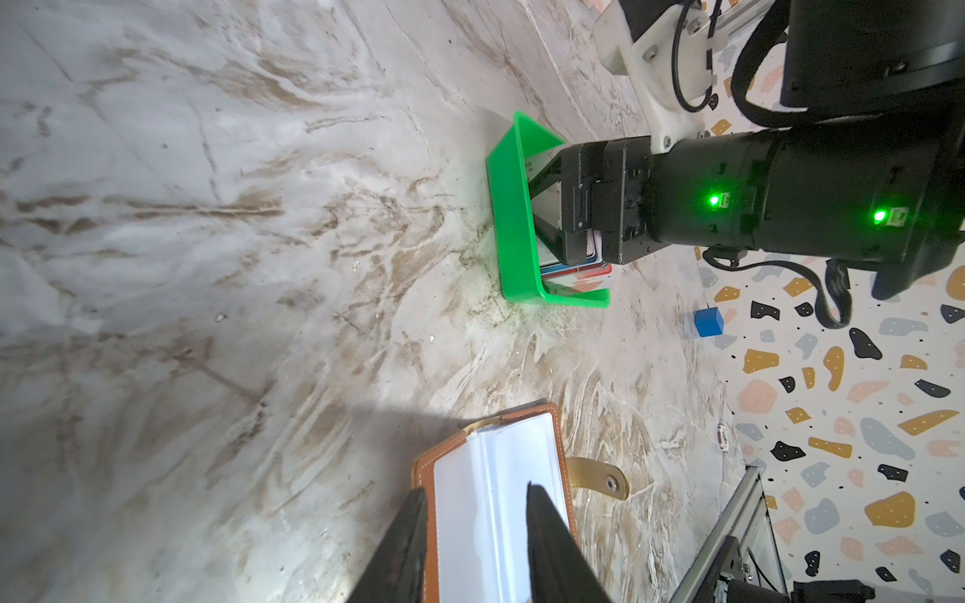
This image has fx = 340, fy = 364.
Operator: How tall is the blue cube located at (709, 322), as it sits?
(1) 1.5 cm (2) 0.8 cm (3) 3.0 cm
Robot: 3
